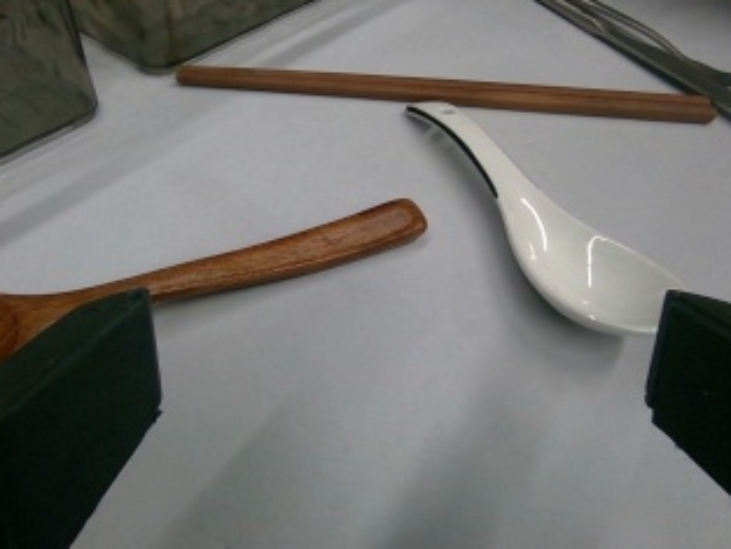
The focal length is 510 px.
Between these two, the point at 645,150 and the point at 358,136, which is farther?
the point at 645,150

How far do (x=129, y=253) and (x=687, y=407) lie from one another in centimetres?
14.2

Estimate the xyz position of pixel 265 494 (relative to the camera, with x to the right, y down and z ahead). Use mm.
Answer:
(-23, 50, 114)

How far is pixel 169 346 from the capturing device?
0.436 feet

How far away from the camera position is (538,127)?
0.733ft

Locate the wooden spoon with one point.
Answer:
[152,279]

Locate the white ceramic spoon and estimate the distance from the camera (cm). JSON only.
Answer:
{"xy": [564, 258], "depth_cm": 15.8}

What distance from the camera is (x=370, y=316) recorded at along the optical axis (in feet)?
0.487

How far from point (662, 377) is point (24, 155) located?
194 mm

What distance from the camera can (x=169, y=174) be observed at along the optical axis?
173mm

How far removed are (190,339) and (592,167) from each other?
0.172 m

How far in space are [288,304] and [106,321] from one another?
76 millimetres

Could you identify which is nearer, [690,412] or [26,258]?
[690,412]

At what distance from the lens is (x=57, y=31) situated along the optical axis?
0.515 feet

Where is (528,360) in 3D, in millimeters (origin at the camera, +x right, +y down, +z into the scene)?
(47, 25, 147)

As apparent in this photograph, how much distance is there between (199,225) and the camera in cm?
16.0

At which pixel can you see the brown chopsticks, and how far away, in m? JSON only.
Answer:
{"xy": [447, 92], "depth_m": 0.221}

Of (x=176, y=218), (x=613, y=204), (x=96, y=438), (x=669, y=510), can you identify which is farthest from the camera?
(x=613, y=204)

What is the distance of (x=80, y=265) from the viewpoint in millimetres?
144

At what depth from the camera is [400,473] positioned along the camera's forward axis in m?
0.121
